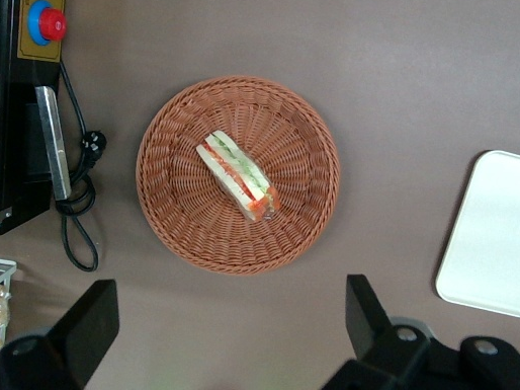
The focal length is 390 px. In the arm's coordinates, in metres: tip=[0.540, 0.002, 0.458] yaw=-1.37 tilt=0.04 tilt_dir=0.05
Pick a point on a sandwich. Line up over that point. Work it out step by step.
Sandwich: at (237, 174)
Going straight down, the gripper lands at: (271, 149)
Error right in the image: about -0.046 m
Error up in the image: about -0.024 m
Image right, in the arm's axes = (cos(yaw), sin(yaw)) = (cos(-1.37), sin(-1.37)) = (0.199, -0.980)
Image up, in the arm's axes = (-sin(yaw), cos(yaw)) = (0.980, 0.199)
Move = error right * image right + error up * image up = -0.046 * (0.199, -0.980) + (-0.024) * (0.980, 0.199) = (-0.033, 0.040) m
New position = tip + move = (0.540, 0.002) + (-0.033, 0.040) = (0.507, 0.042) m
Distance to move = sqrt((-0.033)^2 + 0.040^2) = 0.052 m
Lined up before the move (within 0.02 m)? 0.052 >= 0.02, so no
